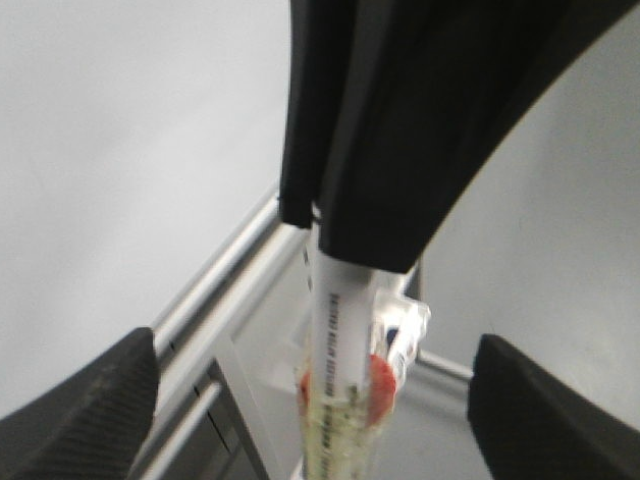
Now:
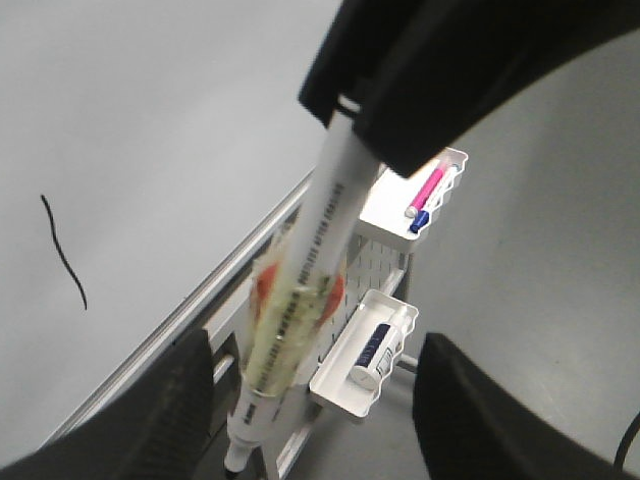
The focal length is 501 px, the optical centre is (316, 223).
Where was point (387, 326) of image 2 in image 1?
[396, 331]
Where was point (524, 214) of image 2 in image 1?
[543, 197]
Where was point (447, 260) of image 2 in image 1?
[465, 251]
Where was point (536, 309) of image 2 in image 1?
[562, 296]
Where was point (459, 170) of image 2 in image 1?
hidden
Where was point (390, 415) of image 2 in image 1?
[411, 418]
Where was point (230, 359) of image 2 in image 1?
[214, 386]
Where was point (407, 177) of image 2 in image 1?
moved
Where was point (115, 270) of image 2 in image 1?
[44, 311]
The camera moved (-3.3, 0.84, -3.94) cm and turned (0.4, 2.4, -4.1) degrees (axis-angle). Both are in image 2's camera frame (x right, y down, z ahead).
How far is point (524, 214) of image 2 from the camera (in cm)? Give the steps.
In image 1: (543, 197)
Lens distortion: small
Corrected for the turn = (543, 197) rotated by (-0.4, -2.4, 4.1) degrees = (519, 216)
Parallax in x = 519 - 524 = -5 px, too small to triangulate
Depth ~ 168.9 cm
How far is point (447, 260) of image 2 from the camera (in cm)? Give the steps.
In image 1: (465, 251)
Lens distortion: small
Corrected for the turn = (465, 251) rotated by (-0.4, -2.4, 4.1) degrees = (440, 264)
Parallax in x = 440 - 447 = -7 px, too small to triangulate
Depth ~ 154.9 cm
